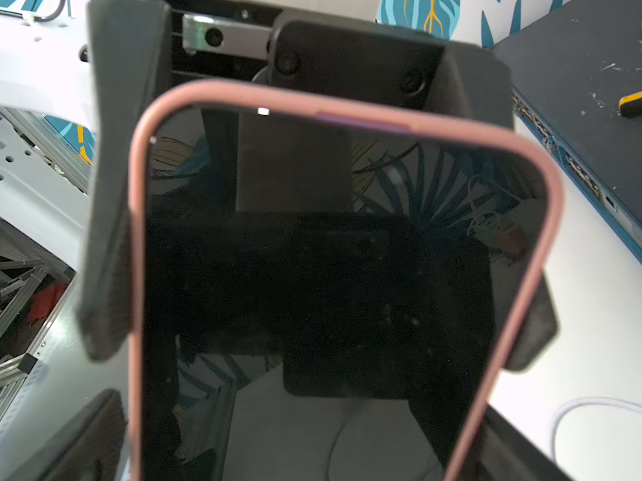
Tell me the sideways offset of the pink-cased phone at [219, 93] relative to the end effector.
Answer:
left by 1.0cm
